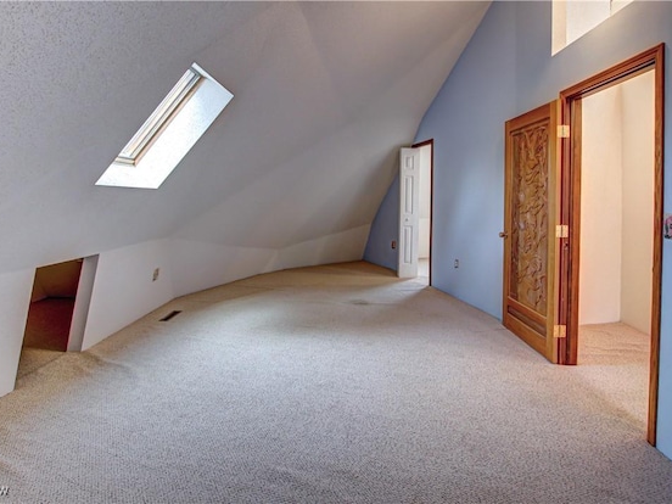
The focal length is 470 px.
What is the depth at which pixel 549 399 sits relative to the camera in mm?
2754

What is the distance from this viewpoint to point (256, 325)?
4307mm

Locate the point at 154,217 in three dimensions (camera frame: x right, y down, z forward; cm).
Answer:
(-158, -30, 410)

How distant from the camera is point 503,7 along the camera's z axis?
4.30m

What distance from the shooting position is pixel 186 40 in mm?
2488

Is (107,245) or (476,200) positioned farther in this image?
(476,200)

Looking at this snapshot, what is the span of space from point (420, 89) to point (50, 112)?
14.5ft

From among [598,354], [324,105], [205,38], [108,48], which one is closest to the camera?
[108,48]

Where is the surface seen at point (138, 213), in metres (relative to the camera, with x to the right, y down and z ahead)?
(-1.57, -0.30, 3.75)

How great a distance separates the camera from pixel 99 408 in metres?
2.57

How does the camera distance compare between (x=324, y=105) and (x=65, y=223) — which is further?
(x=324, y=105)

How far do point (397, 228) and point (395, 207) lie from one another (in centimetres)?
38

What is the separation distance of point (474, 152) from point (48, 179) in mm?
3935

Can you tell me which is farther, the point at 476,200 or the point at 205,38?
the point at 476,200

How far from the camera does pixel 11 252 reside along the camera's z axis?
2.56m

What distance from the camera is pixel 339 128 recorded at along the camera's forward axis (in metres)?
5.35

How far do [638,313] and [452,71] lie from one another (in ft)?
10.5

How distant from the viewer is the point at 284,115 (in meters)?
4.24

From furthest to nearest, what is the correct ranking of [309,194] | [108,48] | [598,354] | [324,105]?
[309,194]
[324,105]
[598,354]
[108,48]

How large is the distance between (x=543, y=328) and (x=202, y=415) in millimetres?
2484

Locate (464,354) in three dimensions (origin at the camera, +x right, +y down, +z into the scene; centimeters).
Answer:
(96, 77, 353)

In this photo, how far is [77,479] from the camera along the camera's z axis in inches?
75.9

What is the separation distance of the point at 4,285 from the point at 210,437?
148 centimetres
